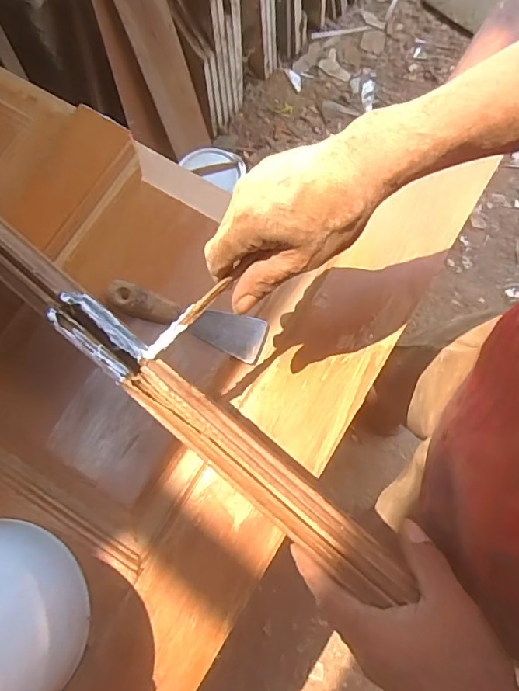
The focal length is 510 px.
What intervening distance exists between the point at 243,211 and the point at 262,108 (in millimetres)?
1354

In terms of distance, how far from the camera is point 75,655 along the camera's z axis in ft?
1.455

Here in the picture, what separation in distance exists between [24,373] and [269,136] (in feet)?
3.751

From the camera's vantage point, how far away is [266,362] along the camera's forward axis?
1.731 feet

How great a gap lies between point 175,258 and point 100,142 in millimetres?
160

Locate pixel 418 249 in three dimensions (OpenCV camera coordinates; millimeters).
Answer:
(165, -100, 532)

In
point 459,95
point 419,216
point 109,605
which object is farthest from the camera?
point 419,216

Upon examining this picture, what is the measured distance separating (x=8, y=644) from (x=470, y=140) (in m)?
0.443

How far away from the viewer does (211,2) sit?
43.83 inches

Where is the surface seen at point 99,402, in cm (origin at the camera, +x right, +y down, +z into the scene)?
(-16.4, 5.8, 52.2)

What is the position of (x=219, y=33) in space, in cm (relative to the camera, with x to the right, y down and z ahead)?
(-9.3, -72.9, 119.3)

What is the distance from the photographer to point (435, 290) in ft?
4.604

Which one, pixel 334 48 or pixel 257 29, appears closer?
pixel 257 29

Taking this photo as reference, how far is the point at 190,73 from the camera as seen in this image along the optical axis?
1.216 metres

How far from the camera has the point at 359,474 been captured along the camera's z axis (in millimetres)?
1246

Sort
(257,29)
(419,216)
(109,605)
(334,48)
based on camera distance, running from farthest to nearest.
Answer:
(334,48) > (257,29) > (419,216) > (109,605)

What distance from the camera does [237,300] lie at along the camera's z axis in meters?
0.371

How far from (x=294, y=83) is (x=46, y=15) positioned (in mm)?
765

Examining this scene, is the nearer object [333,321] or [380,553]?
[380,553]

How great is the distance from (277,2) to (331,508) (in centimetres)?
142.5

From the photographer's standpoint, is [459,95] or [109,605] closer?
[459,95]

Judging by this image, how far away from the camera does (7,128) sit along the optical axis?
59.2cm

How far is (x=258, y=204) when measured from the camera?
32.8cm
